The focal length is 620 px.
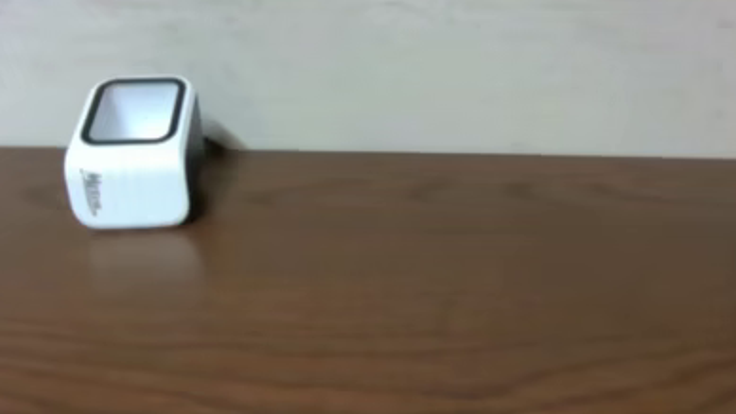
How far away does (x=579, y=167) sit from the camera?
58.4 centimetres

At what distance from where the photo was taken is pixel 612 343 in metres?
0.361

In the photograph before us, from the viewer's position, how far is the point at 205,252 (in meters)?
0.462

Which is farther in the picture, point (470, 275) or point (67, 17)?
point (67, 17)

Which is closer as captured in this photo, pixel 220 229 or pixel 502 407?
pixel 502 407

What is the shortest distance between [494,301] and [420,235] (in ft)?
0.318

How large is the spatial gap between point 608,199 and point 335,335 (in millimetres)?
287

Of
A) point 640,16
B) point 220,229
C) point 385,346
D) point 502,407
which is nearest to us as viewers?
point 502,407

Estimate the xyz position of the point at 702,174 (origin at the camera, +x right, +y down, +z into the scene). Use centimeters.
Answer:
(32.1, -3.1, 56.6)

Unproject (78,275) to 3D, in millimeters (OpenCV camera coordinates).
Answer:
(-201, 48, 441)

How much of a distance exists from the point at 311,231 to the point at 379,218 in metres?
0.057

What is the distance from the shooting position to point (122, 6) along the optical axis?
0.570 meters

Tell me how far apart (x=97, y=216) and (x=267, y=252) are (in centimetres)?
13.5

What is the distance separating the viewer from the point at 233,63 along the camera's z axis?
58.4 cm

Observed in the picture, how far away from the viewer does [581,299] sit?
40.0 cm

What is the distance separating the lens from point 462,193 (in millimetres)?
539

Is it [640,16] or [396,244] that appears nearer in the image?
[396,244]

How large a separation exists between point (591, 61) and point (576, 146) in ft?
0.275

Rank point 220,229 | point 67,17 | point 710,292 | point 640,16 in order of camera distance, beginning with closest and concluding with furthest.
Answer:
point 710,292
point 220,229
point 640,16
point 67,17

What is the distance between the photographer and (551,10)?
0.538m

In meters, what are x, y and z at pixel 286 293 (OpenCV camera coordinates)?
(-0.054, 0.059, 0.414)

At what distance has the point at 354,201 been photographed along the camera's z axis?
0.528 meters

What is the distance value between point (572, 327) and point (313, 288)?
6.80 inches
